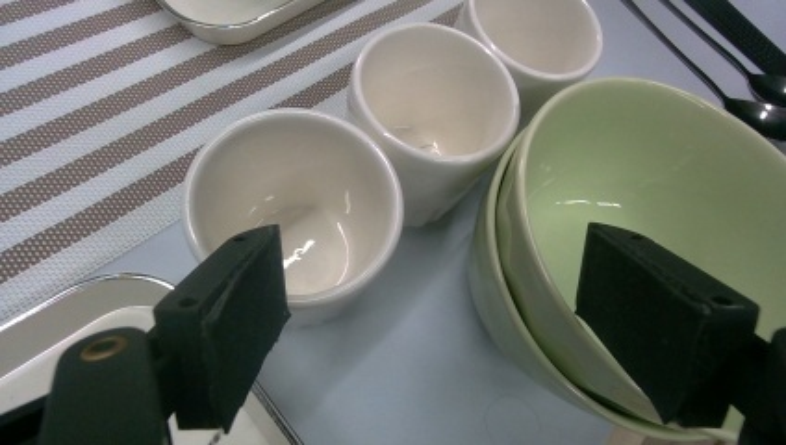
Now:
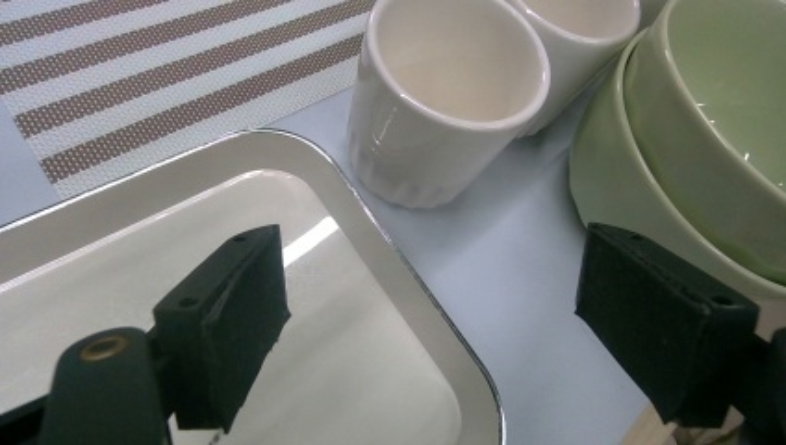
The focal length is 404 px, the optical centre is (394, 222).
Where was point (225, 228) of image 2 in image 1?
hidden
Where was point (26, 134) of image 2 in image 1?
out of view
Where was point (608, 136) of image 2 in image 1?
[485, 258]
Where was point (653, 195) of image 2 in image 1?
[524, 336]
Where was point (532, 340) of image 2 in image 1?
out of view
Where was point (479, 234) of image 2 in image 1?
[375, 342]
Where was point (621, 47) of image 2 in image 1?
[498, 155]
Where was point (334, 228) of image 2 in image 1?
hidden
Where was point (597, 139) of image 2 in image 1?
[480, 254]
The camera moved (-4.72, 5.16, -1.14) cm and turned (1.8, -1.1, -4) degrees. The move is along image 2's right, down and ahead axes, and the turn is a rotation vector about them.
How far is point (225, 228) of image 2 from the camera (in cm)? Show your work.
In image 1: hidden, so can't triangulate
Depth ~ 15.4 cm
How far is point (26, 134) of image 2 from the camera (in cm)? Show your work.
In image 1: out of view, so can't triangulate
Depth ~ 15.5 cm
